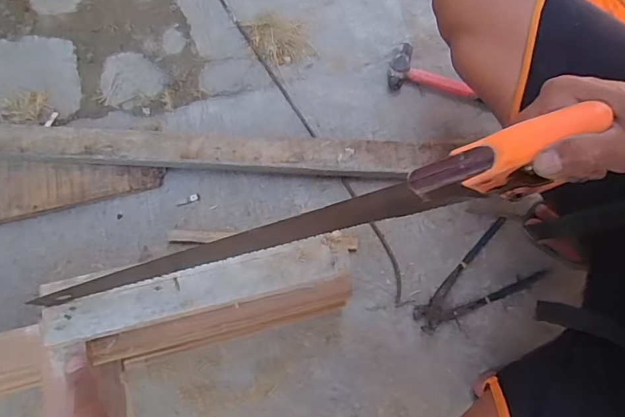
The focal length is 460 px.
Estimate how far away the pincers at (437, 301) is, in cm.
72.0
